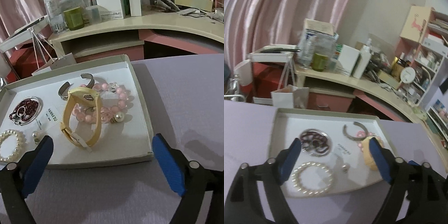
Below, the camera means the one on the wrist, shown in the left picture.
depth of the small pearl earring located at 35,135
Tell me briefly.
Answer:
19 cm or so.
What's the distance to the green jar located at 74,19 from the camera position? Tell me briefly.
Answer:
It's 48 cm away.
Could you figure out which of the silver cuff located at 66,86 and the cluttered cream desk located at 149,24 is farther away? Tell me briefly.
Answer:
The cluttered cream desk is deeper.
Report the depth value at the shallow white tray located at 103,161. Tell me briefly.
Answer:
That's 14 cm.
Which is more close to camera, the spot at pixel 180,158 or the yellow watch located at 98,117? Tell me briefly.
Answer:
The spot at pixel 180,158 is nearer the lens.
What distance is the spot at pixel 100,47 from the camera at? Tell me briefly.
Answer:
The depth is 57 cm.
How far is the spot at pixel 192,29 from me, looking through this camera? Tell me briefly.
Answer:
About 39 cm from the camera.
